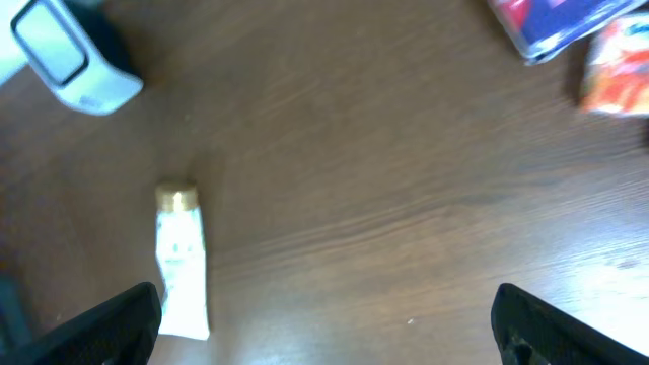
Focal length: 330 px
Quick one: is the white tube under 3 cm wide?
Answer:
no
